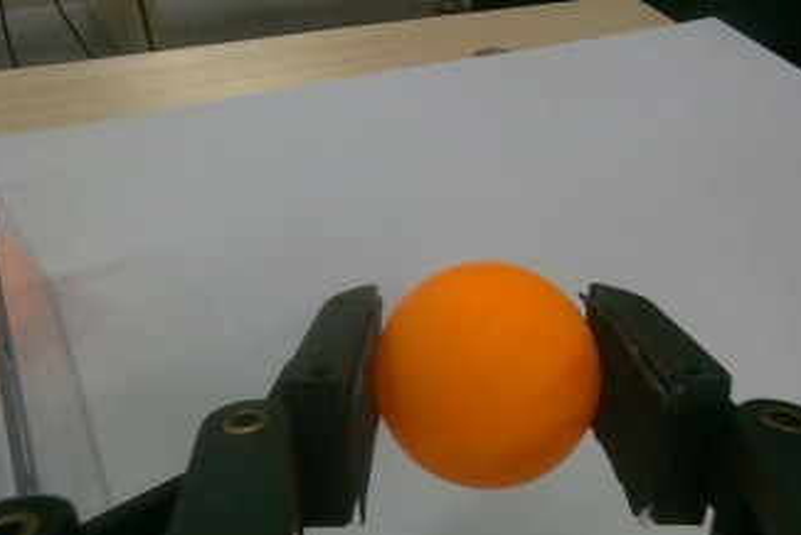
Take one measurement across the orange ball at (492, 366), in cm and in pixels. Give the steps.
True span ≈ 3.4 cm
Edge pixels: (427, 466), (548, 283)
Span in pixels = √((548 − 427)² + (466 − 283)²) = 219 px
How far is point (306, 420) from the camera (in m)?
0.07
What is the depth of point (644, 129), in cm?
36.8
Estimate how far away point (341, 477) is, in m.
0.07
